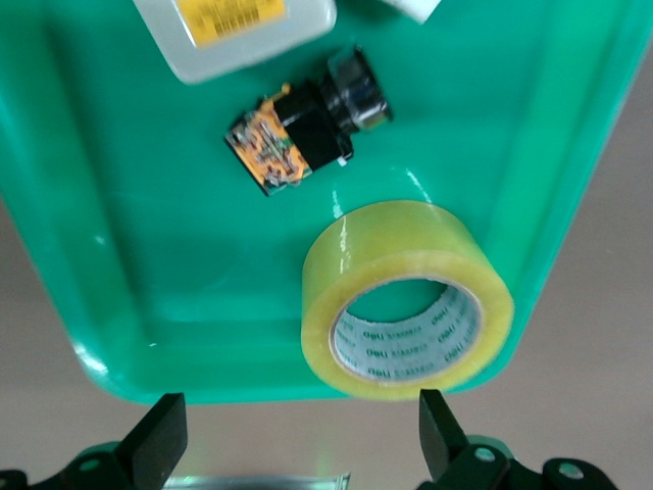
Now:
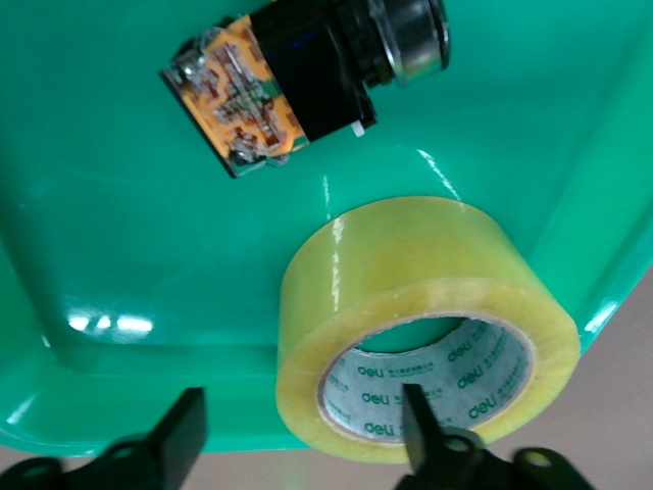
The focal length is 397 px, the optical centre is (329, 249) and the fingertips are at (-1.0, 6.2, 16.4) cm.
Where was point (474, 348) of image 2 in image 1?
[449, 312]
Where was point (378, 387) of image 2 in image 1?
[379, 345]
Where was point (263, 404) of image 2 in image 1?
[295, 365]
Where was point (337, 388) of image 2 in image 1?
[346, 344]
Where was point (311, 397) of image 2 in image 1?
[325, 344]
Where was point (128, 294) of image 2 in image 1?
[196, 283]
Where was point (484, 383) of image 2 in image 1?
[455, 335]
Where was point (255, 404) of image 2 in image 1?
[289, 365]
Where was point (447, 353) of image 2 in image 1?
[431, 319]
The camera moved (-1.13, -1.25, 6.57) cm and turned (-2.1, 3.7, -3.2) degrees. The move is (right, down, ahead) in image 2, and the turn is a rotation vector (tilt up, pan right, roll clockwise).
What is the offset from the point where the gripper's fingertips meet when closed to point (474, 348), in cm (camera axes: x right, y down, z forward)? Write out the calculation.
In image 1: (449, 312)
Lens distortion: small
Without the rotation = (449, 312) rotated by (2.1, -3.7, 3.2) degrees = (418, 302)
Parallax in x = 418 − 474 = -56 px
Pixels from centre = 418 − 329 = 89 px
Depth = (focal length × move right − pixels from centre × move ahead) / parallax = (397 × (-1.13) − 89 × 6.57) / (-56) = (-448.61 − 584.73) / (-56) = -1033.34 / (-56) = 18.5 cm
Right of the camera = (x − centre x) × depth / focal length = (474 − 329) × 18.5 / 397 = 6.8 cm
Down from the camera = (y − centre y) × depth / focal length = (348 − 249) × 18.5 / 397 = 4.6 cm
Offset = (right, down, depth) − fingertips = (6.8, 4.6, 18.5) − (-1.0, 6.2, 16.4) = (7.8, -1.6, 2.1) cm
If I closed now, would that point be between the fingertips? no
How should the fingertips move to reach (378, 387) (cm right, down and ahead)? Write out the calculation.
In image 1: (379, 345)
Lens distortion: small
Without the rotation = (379, 345) rotated by (2.1, -3.7, 3.2) degrees = (348, 331)
Parallax in y = 331 − 387 = -56 px
Pixels from centre = 331 − 249 = 82 px
Depth = (focal length × move down − pixels from centre × move ahead) / parallax = (397 × (-1.25) − 82 × 6.57) / (-56) = (-496.25 − 538.74) / (-56) = -1034.99 / (-56) = 18.5 cm
Right of the camera = (x − centre x) × depth / focal length = (378 − 329) × 18.5 / 397 = 2.3 cm
Down from the camera = (y − centre y) × depth / focal length = (387 − 249) × 18.5 / 397 = 6.4 cm
Offset = (right, down, depth) − fingertips = (2.3, 6.4, 18.5) − (-1.0, 6.2, 16.4) = (3.3, 0.2, 2.1) cm
If I closed now, would that point be between the fingertips? no
